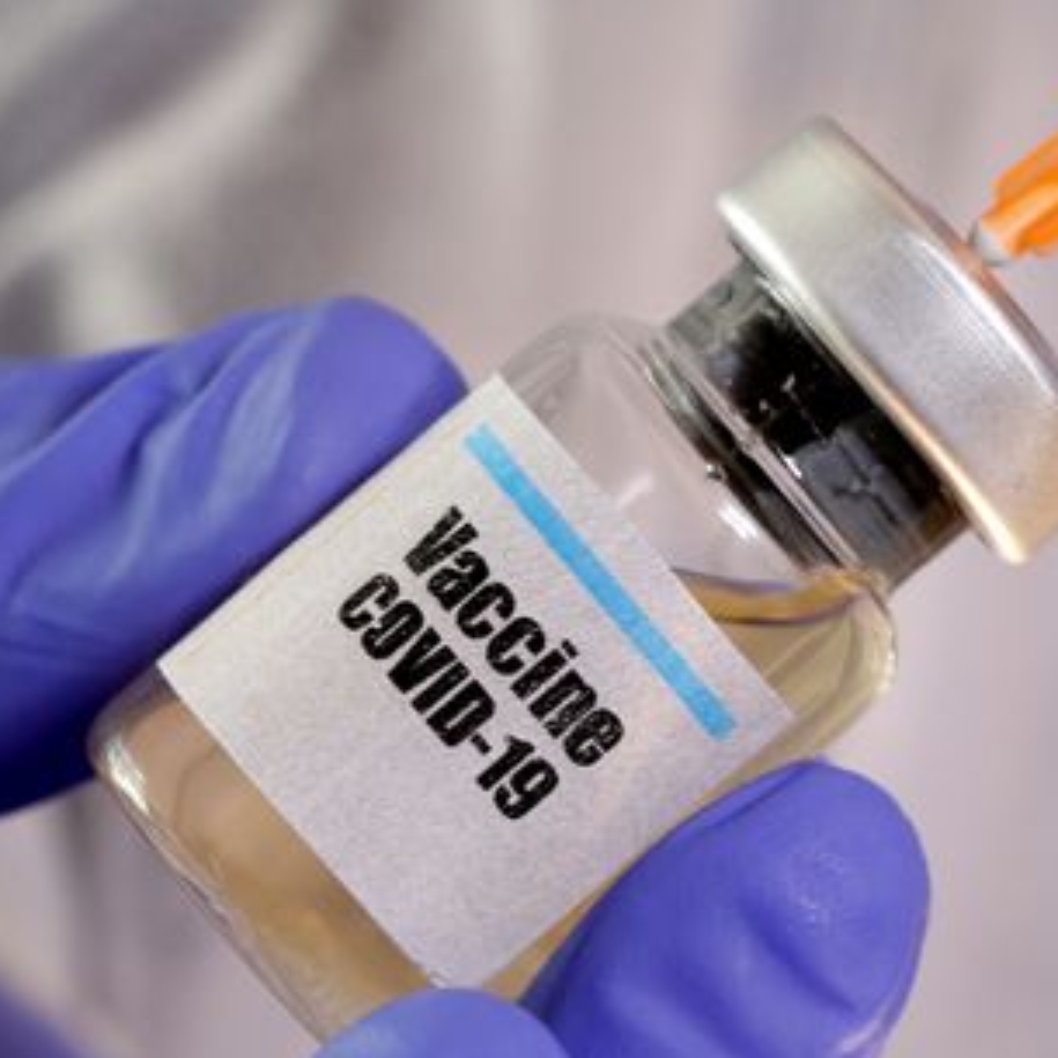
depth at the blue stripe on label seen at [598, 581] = 15.9 centimetres
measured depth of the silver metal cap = 16.0 centimetres
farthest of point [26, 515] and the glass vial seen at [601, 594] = point [26, 515]
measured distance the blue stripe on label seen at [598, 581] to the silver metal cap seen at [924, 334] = 1.7 centimetres
